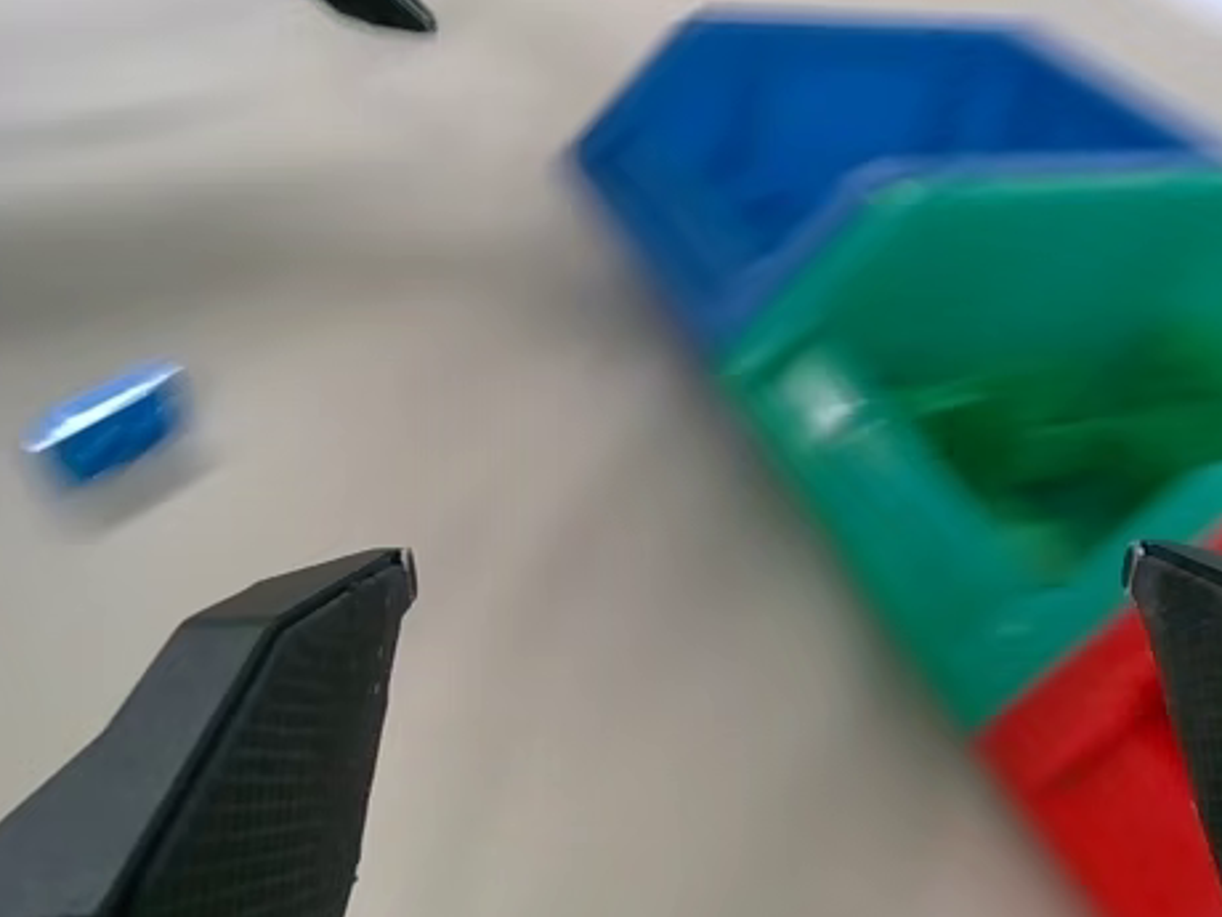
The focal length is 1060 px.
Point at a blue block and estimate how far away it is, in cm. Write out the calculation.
Pixel: (112, 423)
Opposite edges: (95, 390), (129, 461)
Size in the image = √((129 - 95)² + (461 - 390)²) = 79 px
Real size ≈ 1.9 cm
Depth = focal length · real size / size in the image = 1060 · 1.9 / 79 = 25.5 cm
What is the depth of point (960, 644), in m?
0.218
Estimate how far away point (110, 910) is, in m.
0.054
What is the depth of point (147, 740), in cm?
6.3
